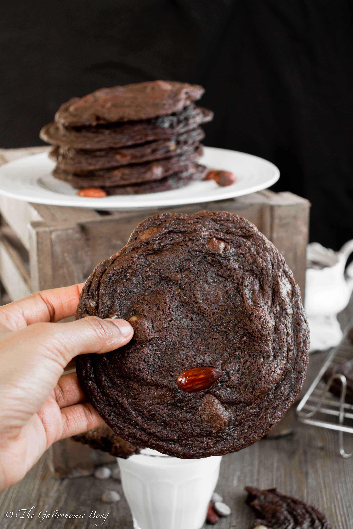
the loose almond at (x=198, y=379) longest dimension: 0.024 m
the stack of chocolate cookies at (x=130, y=138) measured length: 0.113 m
width of the loose almond at (x=198, y=379): 0.012 m
the large chocolate cookie at (x=197, y=336) width across: 0.117 m
